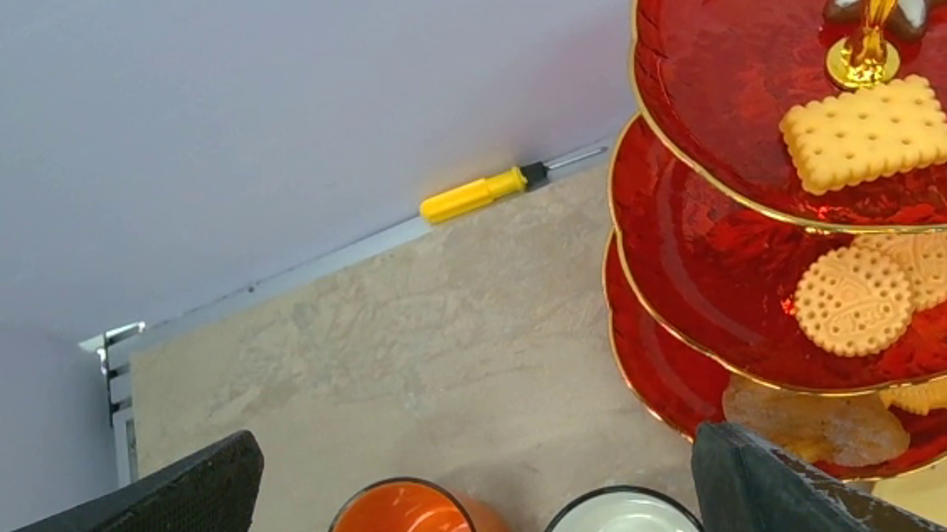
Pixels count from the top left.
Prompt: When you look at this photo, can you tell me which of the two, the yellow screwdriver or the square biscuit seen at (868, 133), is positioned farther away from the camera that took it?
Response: the yellow screwdriver

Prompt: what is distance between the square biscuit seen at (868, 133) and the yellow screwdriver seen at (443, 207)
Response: 356 millimetres

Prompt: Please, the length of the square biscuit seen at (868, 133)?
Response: 47 millimetres

